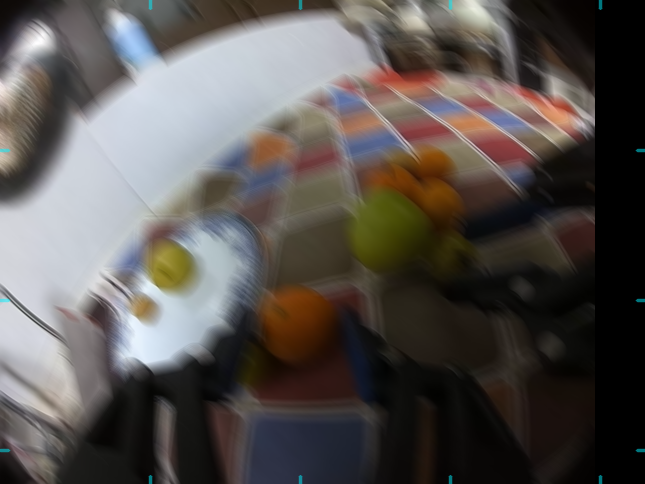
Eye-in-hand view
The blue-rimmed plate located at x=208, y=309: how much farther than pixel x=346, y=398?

8.1 cm

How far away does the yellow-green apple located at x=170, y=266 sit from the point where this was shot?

19.2 cm

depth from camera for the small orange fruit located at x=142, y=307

20.2 cm

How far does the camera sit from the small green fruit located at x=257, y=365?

11.3 cm

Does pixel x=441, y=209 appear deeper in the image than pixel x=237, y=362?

yes

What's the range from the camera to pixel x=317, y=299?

11.5 cm

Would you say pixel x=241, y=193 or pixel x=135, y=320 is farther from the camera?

pixel x=241, y=193

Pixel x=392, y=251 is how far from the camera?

10.7 cm

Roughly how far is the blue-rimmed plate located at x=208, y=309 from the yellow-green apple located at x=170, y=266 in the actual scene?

5.8 cm

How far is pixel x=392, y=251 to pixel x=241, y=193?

24.6 cm

